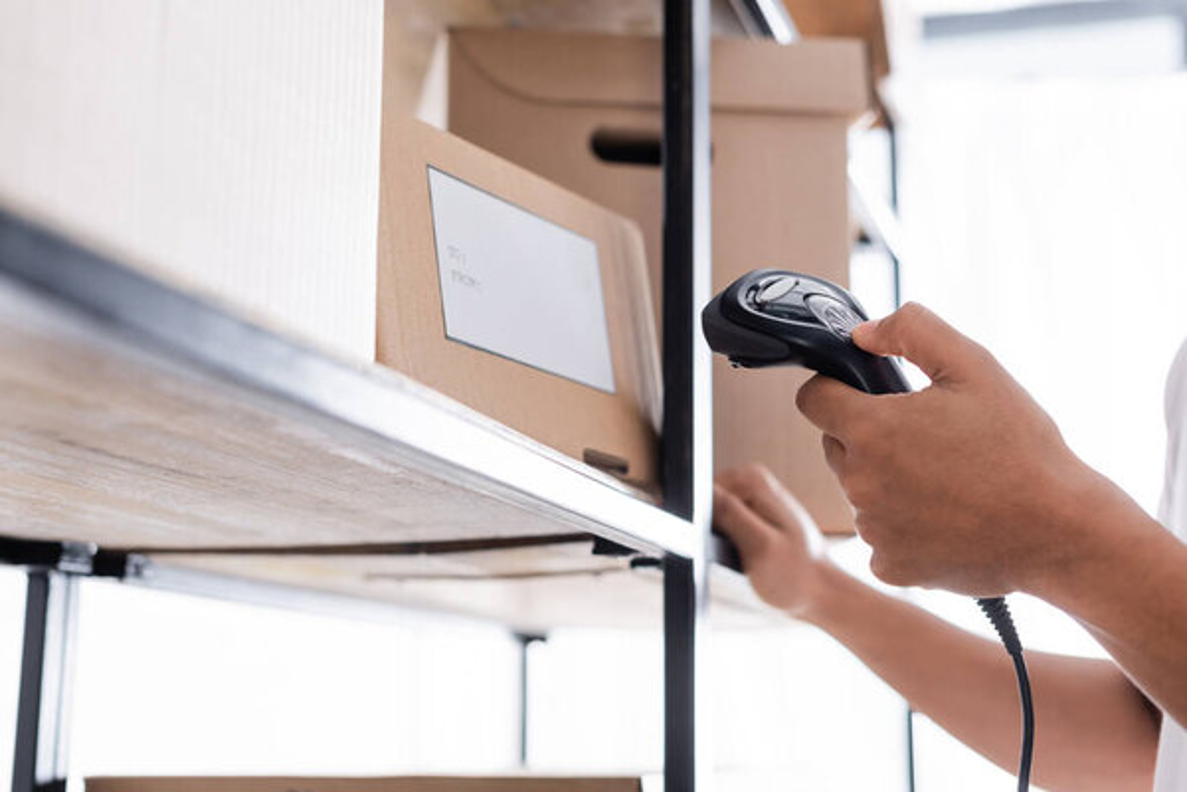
Prompt: Compute the depth of the white shipping label in camera coordinates. No need to be exact. Spell it out.
Response: one hundred centimetres

Prompt: Camera distance of point 248,658? No need to be exact. Spell it out.
Response: one hundred fifty-two centimetres

Prompt: Where along the depth axis is the cardboard box @ 752,181, counting from the camera? No need to be exact. Spell it out.
Response: one hundred twenty-four centimetres

